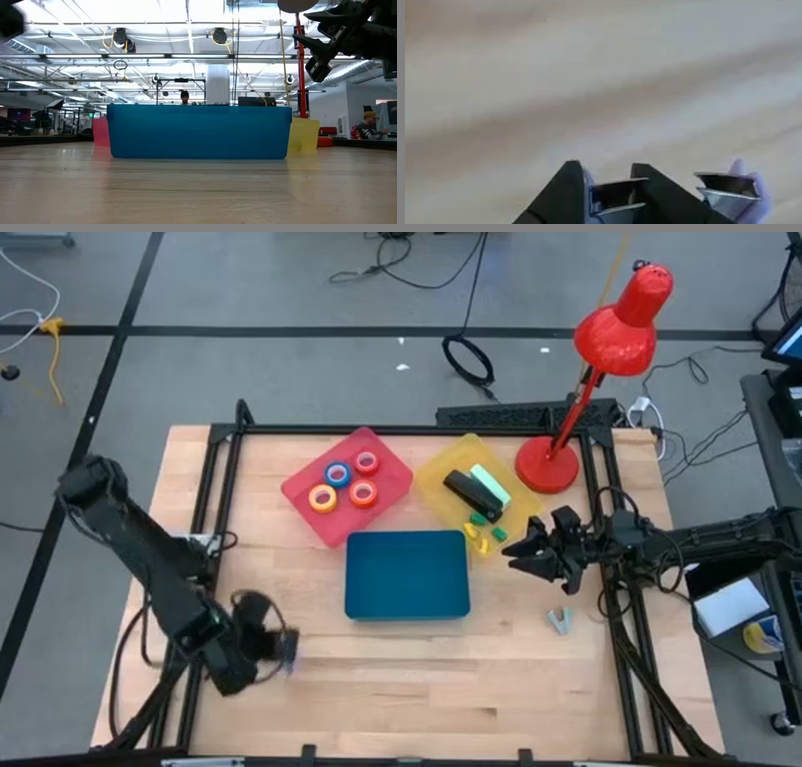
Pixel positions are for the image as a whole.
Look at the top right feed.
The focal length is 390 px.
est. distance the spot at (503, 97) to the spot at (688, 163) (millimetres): 127
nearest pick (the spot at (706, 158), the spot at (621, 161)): spot at (621, 161)
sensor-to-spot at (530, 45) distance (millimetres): 165
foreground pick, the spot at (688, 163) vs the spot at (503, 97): spot at (503, 97)
